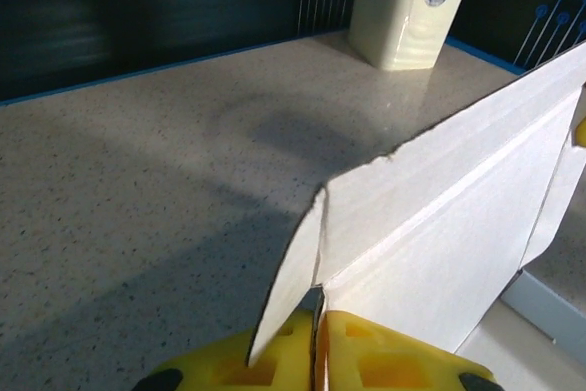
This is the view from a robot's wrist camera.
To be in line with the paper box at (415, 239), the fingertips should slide 0.03 meters right.
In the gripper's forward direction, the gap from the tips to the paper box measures 0.03 meters.
